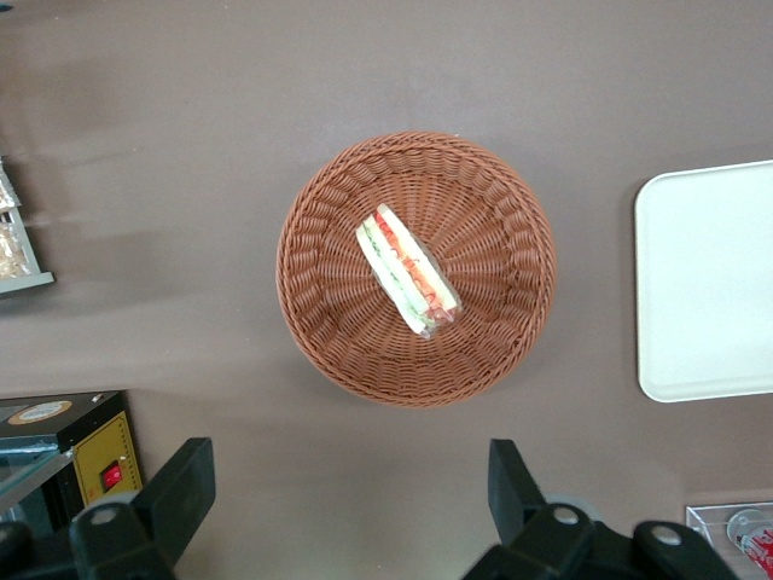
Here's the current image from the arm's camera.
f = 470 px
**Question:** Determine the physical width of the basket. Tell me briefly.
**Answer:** Around 29 cm across.

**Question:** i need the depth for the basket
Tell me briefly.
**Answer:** Around 51 cm.

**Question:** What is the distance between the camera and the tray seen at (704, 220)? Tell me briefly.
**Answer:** The camera is 51 cm from the tray seen at (704, 220).

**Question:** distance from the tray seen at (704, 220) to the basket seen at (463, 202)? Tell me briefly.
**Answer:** My estimate is 27 cm.

